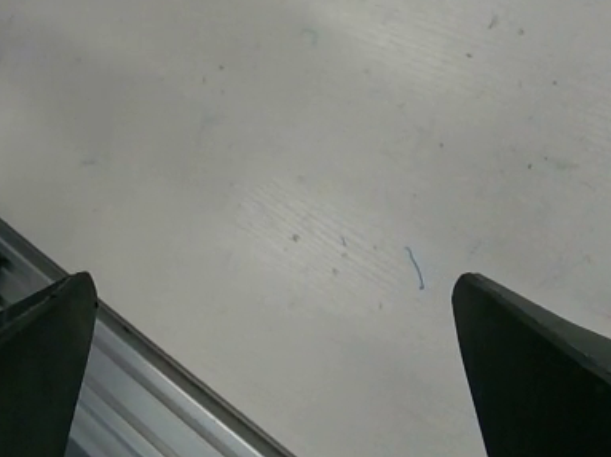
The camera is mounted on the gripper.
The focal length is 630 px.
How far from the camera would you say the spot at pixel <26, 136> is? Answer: 496 millimeters
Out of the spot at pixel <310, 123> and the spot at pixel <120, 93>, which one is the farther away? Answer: the spot at pixel <120, 93>
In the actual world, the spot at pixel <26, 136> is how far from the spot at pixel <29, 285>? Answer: 121 millimeters
